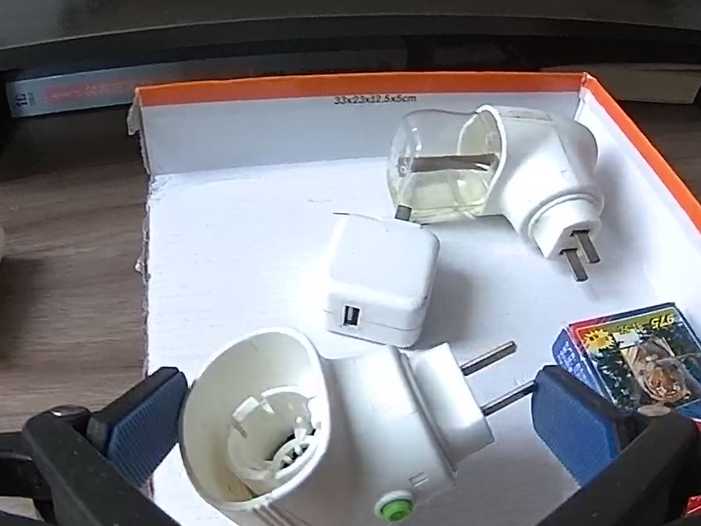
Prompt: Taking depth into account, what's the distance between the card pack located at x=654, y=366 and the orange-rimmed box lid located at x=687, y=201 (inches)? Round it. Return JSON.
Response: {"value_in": 3}

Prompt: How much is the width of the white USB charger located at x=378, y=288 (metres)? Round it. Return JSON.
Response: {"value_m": 0.04}

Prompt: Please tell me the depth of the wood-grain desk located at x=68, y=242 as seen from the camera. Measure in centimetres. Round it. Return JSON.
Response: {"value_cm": 25}

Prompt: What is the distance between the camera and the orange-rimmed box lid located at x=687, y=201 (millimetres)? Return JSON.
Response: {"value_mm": 236}

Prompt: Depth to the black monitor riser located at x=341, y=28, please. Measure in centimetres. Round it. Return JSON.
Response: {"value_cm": 27}

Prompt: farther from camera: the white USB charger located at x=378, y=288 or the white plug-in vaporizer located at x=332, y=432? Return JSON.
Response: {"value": "white USB charger"}

